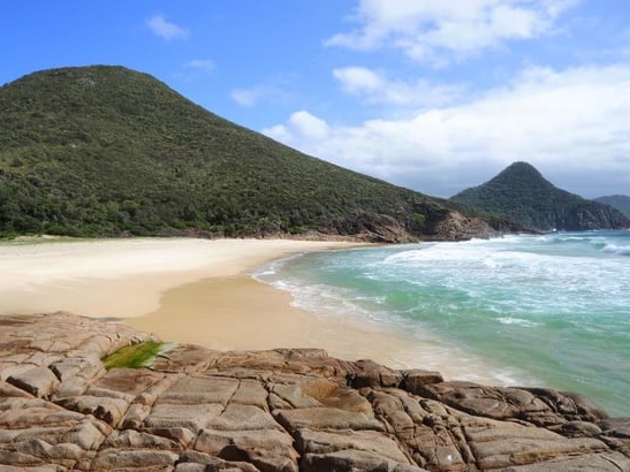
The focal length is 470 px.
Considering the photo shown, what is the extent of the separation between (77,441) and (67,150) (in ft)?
167

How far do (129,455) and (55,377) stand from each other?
215 centimetres

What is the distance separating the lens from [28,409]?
4.59 metres

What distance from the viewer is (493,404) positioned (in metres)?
5.19

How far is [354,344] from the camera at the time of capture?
9453mm

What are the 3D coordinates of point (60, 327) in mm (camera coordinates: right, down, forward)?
(-4270, 1535, 7686)

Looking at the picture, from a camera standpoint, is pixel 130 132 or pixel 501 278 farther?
pixel 130 132

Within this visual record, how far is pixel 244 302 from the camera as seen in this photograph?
13970 millimetres

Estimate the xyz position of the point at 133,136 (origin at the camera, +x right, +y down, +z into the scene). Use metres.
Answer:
(-22.32, -12.20, 56.72)

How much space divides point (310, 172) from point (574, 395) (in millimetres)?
62393

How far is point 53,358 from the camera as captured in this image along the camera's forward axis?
6.09 meters

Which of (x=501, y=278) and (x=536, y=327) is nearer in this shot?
(x=536, y=327)

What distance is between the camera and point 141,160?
52.9 m

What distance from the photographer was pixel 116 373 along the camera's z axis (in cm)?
588

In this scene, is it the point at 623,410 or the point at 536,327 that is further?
the point at 536,327

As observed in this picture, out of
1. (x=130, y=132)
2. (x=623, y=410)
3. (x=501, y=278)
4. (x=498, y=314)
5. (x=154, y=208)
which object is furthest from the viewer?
(x=130, y=132)

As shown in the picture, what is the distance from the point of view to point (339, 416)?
15.8ft

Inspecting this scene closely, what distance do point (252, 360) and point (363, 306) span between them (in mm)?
7610

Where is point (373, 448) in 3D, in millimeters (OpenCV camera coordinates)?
(515, 1887, 4254)

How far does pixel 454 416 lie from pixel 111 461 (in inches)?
130

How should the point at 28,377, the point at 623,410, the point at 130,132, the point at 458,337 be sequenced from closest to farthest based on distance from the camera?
the point at 28,377 → the point at 623,410 → the point at 458,337 → the point at 130,132

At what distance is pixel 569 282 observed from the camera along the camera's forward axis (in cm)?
1875

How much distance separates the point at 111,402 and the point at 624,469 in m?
4.75
